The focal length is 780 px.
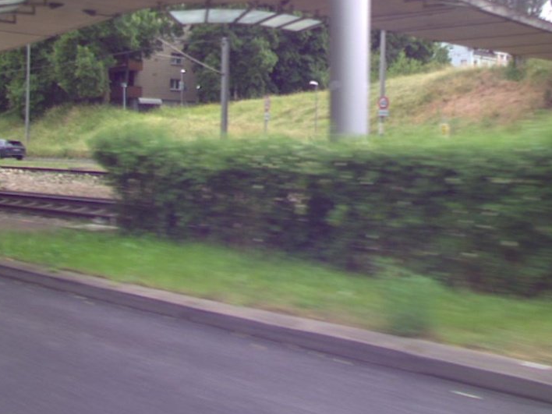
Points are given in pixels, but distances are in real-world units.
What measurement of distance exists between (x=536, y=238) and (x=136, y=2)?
1799 cm

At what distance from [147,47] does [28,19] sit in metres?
49.9

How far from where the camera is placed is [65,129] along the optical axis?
198ft

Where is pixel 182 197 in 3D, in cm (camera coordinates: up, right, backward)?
(11, -112, -928)

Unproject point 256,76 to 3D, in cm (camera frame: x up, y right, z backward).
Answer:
(1151, -174, -7013)

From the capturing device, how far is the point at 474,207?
21.8ft

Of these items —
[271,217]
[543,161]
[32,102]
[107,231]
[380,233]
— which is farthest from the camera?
[32,102]

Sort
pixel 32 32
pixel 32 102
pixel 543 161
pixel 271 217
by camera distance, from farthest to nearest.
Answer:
pixel 32 102 → pixel 32 32 → pixel 271 217 → pixel 543 161

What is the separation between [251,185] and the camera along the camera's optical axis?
340 inches

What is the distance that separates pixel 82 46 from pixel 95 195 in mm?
47619

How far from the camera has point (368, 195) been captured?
24.9ft

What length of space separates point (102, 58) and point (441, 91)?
97.0ft

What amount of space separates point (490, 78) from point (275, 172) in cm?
4292

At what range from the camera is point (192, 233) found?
9507 millimetres

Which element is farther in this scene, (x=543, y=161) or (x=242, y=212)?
(x=242, y=212)

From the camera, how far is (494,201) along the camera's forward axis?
647cm

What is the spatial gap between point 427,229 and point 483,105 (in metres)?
38.6

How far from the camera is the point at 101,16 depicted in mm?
23819

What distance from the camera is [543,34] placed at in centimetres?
3071

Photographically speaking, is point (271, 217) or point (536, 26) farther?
point (536, 26)

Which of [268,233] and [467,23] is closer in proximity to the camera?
[268,233]

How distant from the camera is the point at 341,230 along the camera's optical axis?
8185 mm

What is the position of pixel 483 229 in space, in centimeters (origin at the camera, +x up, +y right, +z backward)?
(-18, 177, -666)
